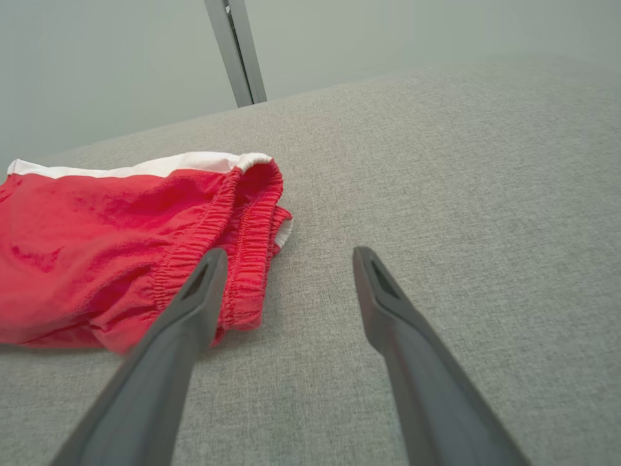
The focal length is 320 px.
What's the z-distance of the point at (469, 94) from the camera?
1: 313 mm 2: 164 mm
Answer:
1
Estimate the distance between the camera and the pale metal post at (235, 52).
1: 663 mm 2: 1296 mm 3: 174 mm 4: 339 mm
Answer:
1
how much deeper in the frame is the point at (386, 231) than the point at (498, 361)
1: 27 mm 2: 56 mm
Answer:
2
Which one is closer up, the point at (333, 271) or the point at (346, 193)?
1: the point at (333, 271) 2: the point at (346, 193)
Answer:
1
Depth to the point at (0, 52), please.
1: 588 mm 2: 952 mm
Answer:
1
